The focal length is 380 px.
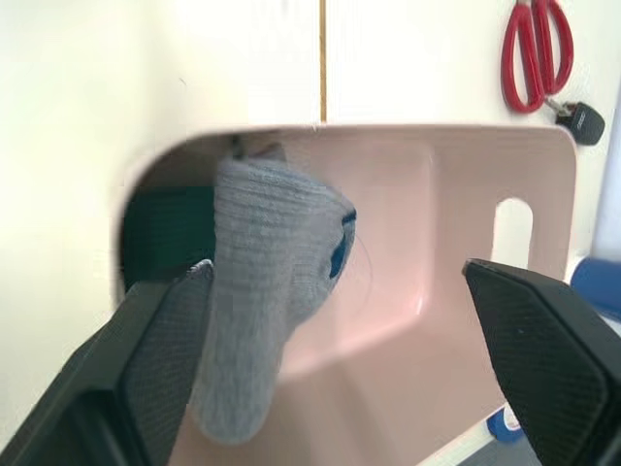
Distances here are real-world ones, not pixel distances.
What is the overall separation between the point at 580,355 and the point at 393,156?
22.7cm

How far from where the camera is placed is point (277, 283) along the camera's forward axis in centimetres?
13.8

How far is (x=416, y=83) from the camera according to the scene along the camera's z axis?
0.903 ft

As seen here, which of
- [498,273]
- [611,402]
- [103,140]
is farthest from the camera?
[103,140]

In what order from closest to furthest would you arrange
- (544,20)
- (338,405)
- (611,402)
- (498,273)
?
(611,402) < (498,273) < (338,405) < (544,20)

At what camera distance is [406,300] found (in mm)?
325

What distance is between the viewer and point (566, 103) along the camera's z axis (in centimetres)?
38.2

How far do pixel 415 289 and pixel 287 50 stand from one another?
0.217m

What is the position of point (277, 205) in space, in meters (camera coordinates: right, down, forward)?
(-0.011, -0.008, 0.128)

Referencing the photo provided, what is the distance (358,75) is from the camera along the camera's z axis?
244 mm

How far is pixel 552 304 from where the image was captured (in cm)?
6.9

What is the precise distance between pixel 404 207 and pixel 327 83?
11.4 cm

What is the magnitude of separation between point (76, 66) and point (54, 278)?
0.096 metres

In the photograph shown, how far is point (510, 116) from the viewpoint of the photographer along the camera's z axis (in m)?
0.346

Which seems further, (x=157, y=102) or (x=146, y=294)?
(x=157, y=102)

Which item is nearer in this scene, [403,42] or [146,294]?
[146,294]

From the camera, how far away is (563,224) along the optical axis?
0.776ft

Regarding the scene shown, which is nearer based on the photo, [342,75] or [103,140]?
[103,140]

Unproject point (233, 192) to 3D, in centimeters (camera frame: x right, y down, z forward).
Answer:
(-2.5, -1.2, 12.5)

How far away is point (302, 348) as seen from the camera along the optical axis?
27.2 cm

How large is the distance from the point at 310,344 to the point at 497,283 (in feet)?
0.677

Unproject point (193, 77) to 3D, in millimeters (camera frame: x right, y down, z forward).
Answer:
(-58, -76, 188)

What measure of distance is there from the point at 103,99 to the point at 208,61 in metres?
0.054
